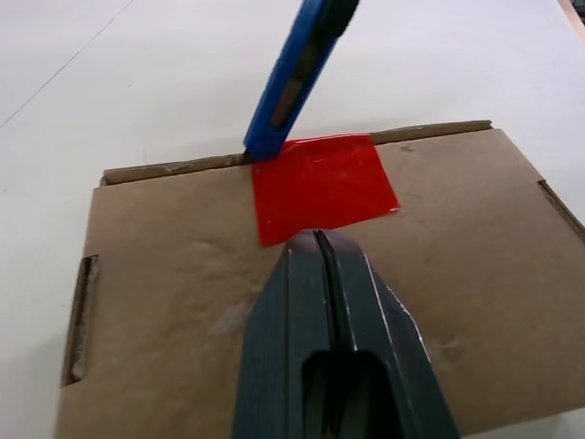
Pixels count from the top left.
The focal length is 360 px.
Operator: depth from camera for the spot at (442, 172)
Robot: 12.4 cm
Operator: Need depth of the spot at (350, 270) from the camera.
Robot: 7.0 cm
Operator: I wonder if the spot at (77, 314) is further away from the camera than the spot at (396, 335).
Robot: yes
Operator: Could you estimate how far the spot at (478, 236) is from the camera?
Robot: 11.0 cm
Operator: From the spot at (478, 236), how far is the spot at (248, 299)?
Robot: 7.3 cm
